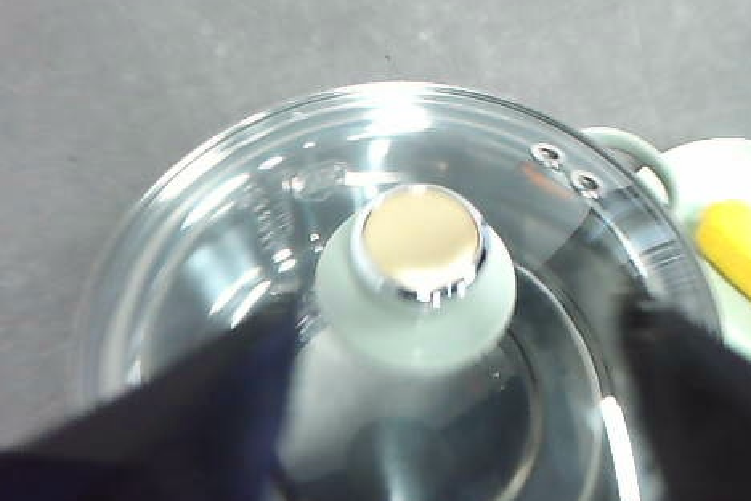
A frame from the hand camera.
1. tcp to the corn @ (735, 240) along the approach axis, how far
~10.9 in
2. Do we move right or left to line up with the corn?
right
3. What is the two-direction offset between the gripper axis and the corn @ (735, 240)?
right: 6.4 in; down: 4.9 in
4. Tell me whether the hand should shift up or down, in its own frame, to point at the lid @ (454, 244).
down
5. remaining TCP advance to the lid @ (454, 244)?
~3.7 in
